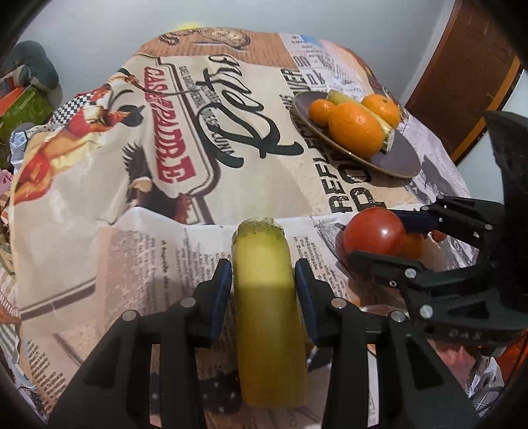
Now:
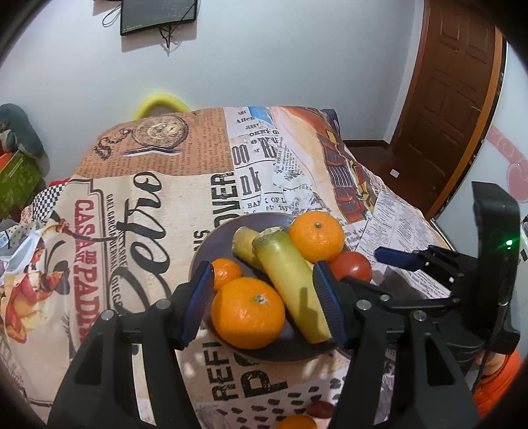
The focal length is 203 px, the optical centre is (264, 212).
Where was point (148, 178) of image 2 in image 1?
[225, 58]
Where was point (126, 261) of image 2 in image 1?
[219, 99]
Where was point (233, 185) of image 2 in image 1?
[301, 78]
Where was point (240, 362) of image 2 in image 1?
[346, 179]
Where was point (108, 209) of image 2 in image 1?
[183, 75]
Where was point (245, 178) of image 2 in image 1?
[310, 75]
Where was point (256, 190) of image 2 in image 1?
[322, 83]
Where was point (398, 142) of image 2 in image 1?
[412, 108]
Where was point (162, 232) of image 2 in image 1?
[247, 90]
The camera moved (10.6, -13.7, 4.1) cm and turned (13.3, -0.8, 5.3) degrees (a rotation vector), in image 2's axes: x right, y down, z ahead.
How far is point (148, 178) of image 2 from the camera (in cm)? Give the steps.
In image 1: (225, 58)
Lens distortion: too large to triangulate
Estimated depth: about 29.4 cm
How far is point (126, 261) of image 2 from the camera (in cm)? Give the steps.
In image 1: (219, 99)
Lens distortion: too large to triangulate
Estimated depth: about 20.0 cm
